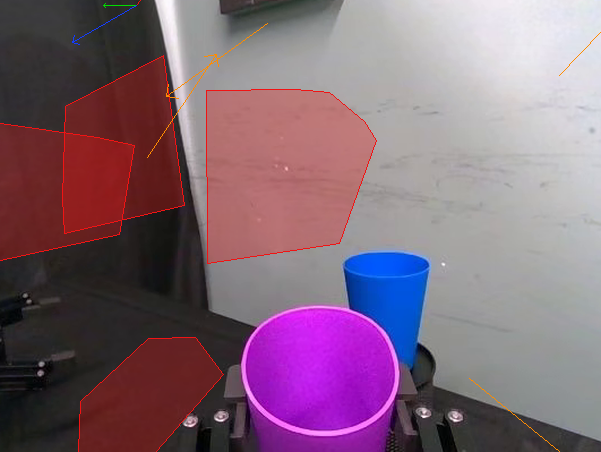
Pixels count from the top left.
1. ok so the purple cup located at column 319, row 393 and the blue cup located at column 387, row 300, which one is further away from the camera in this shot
The more distant is the blue cup.
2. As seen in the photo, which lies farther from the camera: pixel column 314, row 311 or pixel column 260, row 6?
Pixel column 260, row 6, I'd say.
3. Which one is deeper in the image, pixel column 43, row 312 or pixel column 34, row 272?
Farther: pixel column 34, row 272
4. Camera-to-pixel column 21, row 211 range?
Pixel column 21, row 211 sits about 79.9 centimetres away.
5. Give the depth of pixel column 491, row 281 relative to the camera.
It's 68.2 centimetres away.
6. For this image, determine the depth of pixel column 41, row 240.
Estimated at 82.8 centimetres.
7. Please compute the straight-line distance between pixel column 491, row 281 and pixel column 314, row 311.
59.2 centimetres
